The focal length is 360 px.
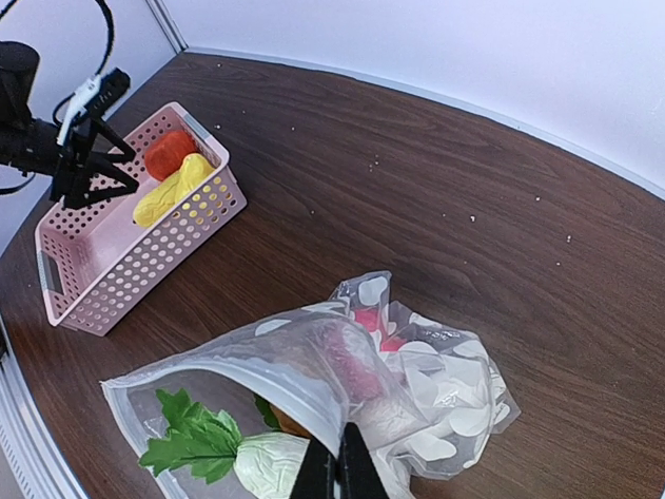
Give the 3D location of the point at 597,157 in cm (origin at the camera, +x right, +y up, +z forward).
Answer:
(34.3, 11.9, 36.5)

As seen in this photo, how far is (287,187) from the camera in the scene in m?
0.441

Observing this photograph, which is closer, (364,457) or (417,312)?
(364,457)

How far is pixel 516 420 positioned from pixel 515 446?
0.97 inches

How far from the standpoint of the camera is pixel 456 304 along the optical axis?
32.9cm

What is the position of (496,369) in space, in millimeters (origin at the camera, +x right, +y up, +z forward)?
(148, -109, 287)

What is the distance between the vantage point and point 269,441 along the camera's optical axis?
0.193 m

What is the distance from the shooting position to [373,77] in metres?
0.515

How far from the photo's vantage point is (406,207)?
1.284 ft

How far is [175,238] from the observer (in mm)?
386

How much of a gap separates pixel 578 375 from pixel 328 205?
0.326 meters

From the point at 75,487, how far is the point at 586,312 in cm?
63.1

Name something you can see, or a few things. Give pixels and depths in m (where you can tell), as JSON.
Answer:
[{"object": "white radish toy", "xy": [274, 462], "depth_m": 0.185}, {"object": "zipper", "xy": [173, 366]}]

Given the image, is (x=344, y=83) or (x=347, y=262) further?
(x=344, y=83)

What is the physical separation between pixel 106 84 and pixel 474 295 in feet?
1.370

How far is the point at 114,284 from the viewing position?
1.165 feet

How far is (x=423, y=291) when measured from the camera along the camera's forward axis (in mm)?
342

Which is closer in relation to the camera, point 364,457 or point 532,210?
point 364,457
